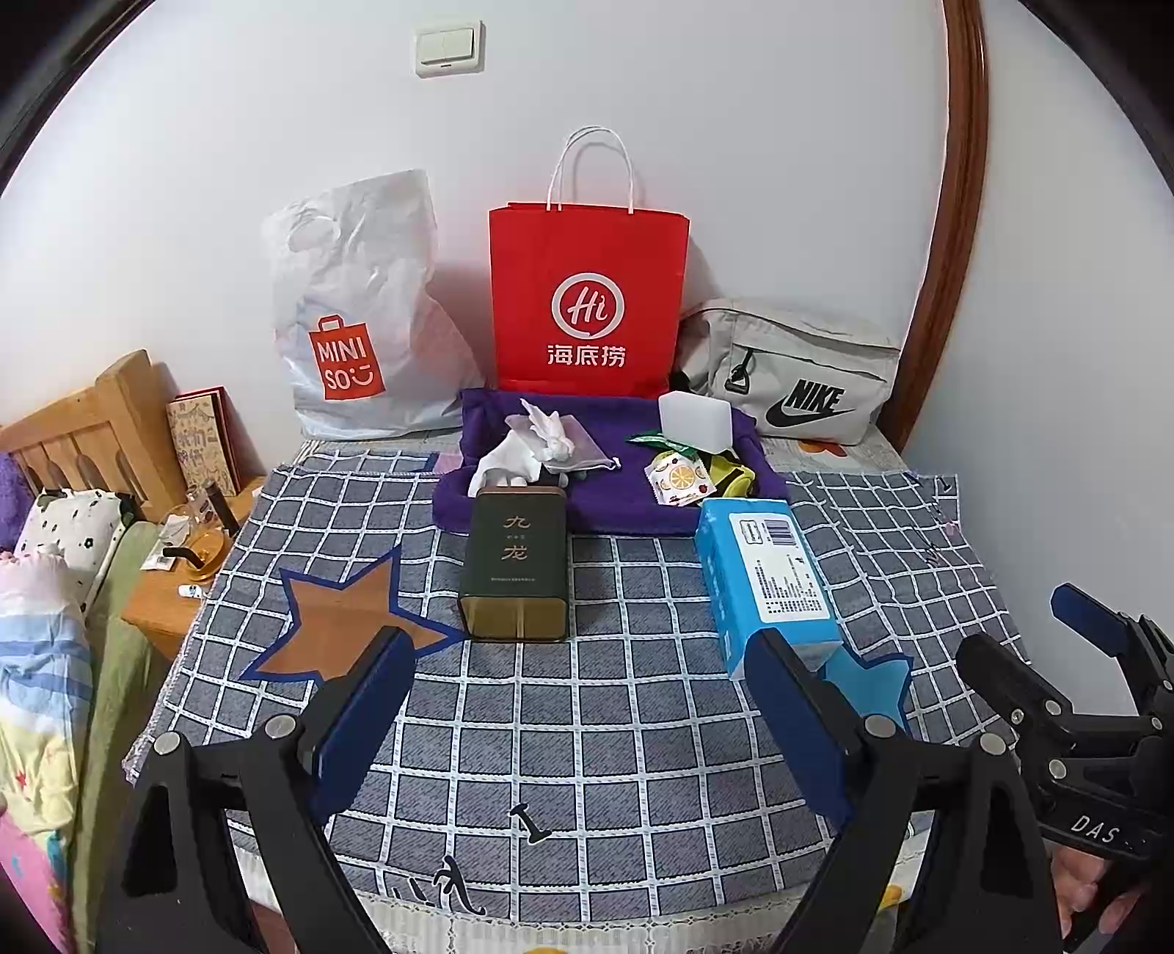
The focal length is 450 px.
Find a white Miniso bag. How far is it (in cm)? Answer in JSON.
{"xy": [351, 316], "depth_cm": 39.8}
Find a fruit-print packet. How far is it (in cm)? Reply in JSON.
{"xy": [679, 479], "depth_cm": 46.9}
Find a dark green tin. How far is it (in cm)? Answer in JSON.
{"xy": [514, 566], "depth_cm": 32.7}
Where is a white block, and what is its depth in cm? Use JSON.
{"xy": [694, 420], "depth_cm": 44.8}
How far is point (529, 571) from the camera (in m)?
0.324
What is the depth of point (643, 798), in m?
0.260
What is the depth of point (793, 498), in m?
0.492
